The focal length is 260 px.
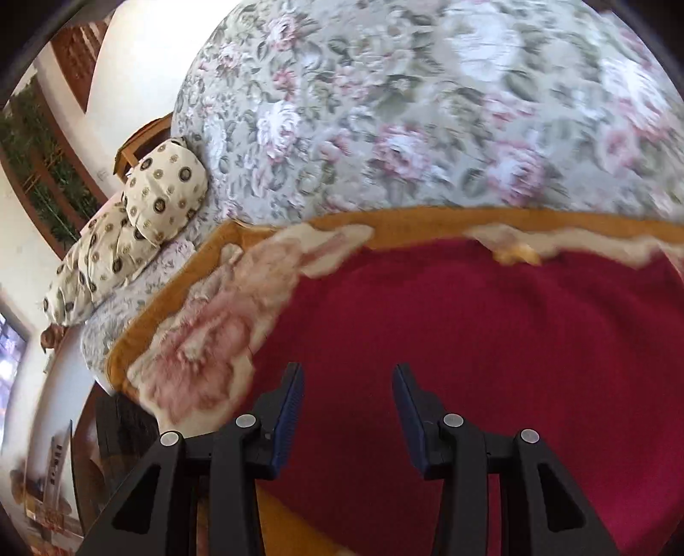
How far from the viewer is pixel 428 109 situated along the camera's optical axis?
0.259m

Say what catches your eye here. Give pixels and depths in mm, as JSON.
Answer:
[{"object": "floral bedspread", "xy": [428, 127], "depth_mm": 272}, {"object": "red garment", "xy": [491, 363], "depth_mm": 155}]

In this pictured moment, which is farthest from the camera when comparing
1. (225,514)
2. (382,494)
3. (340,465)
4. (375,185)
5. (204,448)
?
(375,185)

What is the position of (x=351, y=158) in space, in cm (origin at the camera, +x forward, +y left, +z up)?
(35.6, -1.1, 21.8)

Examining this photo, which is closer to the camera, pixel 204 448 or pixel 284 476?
pixel 204 448

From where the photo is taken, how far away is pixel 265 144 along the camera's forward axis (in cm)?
43.4

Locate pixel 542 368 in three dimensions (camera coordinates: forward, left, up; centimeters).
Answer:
(13.3, -13.1, -4.3)

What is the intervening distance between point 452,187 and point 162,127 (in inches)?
47.57

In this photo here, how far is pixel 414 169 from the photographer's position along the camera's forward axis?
0.315 metres

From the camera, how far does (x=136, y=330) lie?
0.419 meters

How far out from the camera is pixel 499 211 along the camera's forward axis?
27.5 cm

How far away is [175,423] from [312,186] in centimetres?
42.0

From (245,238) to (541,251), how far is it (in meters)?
0.570

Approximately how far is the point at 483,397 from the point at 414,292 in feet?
0.371

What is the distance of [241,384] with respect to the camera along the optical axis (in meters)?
0.251

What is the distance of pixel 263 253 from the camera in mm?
435

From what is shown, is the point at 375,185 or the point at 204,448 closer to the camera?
the point at 204,448

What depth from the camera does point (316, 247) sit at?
382mm
